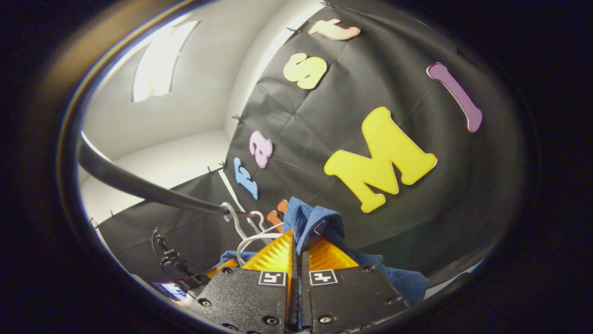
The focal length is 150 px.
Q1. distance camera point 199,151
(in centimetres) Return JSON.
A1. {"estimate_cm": 187.0}

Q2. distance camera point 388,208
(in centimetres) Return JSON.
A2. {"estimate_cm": 45.3}

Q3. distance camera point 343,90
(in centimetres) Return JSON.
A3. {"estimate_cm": 48.0}

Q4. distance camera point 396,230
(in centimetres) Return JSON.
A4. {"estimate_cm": 43.8}

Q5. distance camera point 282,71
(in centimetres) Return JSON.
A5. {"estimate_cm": 64.6}

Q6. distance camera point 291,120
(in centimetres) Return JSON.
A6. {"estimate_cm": 69.4}

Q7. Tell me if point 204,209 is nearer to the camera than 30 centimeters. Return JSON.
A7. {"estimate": true}

